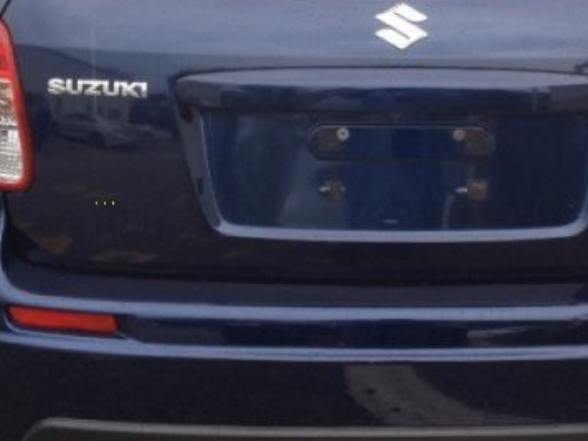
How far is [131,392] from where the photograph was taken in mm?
2133

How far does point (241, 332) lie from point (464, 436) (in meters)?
0.42

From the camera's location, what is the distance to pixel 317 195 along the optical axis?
2076 mm

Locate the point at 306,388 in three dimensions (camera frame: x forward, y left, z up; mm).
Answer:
(2092, -23, -285)

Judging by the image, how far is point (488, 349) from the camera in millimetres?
2068

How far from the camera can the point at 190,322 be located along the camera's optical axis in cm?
210

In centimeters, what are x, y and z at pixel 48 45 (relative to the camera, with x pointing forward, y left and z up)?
(211, 42, 30)

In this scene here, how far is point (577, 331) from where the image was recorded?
6.77 ft

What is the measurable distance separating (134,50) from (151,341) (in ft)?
1.62

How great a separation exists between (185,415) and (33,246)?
0.40 meters

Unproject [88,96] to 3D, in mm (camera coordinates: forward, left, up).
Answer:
(2093, 347, 212)

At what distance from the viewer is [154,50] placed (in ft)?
6.77

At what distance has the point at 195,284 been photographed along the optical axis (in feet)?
7.00

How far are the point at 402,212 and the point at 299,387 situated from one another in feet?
1.13

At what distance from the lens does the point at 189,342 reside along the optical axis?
6.89 ft

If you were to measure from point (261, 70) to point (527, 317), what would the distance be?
0.62 m

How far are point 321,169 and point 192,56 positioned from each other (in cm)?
29

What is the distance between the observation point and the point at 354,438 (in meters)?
2.11
